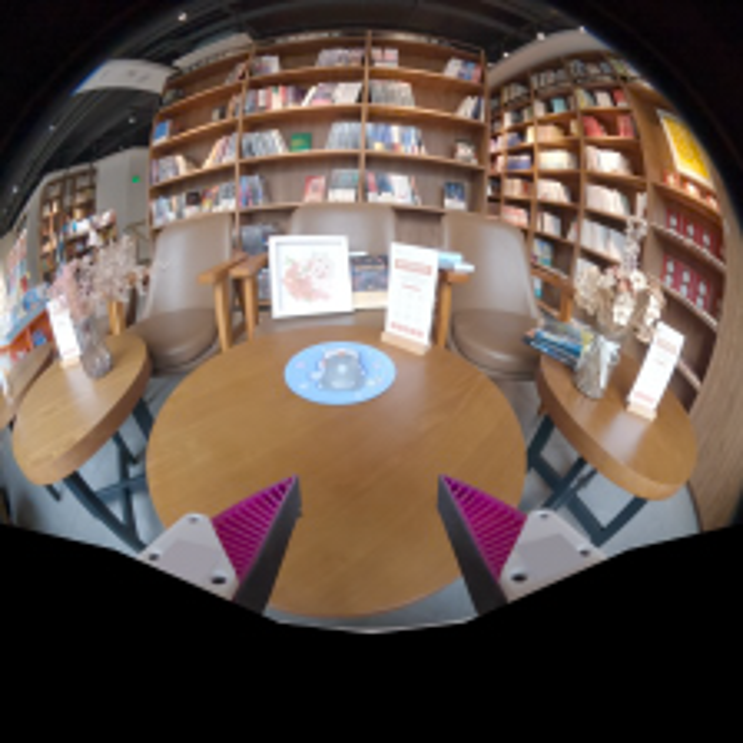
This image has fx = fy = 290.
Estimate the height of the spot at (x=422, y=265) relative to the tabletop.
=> roughly 0.180 meters
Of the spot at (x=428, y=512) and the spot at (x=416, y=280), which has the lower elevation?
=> the spot at (x=428, y=512)
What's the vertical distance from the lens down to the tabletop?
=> roughly 0.295 meters
